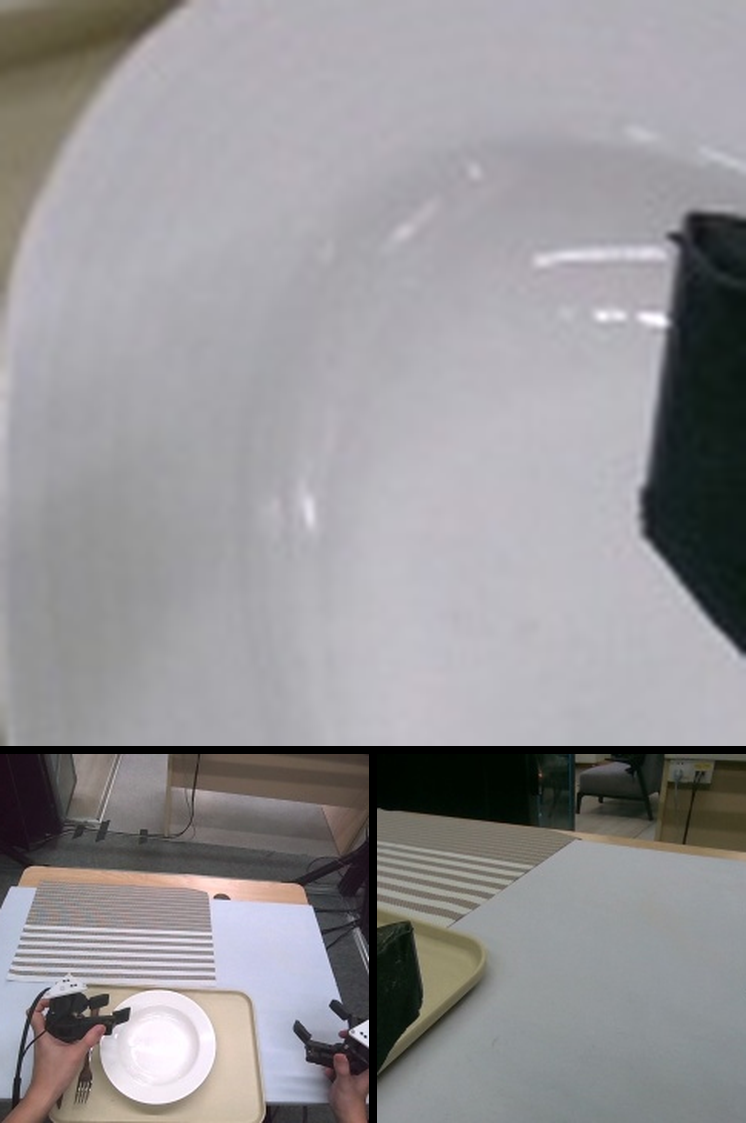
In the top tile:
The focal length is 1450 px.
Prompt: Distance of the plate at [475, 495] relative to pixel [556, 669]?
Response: About 2.4 centimetres

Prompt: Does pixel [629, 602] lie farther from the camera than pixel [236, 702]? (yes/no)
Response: Yes

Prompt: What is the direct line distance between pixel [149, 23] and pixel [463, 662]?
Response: About 9.8 centimetres

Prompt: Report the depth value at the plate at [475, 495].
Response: About 19.8 centimetres

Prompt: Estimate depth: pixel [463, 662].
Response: About 18.3 centimetres

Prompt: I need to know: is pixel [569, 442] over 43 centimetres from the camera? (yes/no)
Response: No

